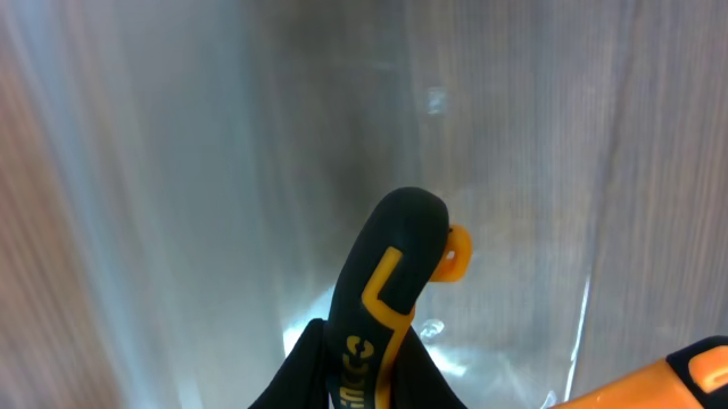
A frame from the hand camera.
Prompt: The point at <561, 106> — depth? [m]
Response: 0.17

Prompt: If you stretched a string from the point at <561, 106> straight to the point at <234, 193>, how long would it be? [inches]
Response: 6

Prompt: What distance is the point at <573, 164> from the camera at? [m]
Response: 0.17

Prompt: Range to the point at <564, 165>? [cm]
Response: 17

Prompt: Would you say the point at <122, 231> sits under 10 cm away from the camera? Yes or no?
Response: No.

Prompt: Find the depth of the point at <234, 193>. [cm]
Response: 18

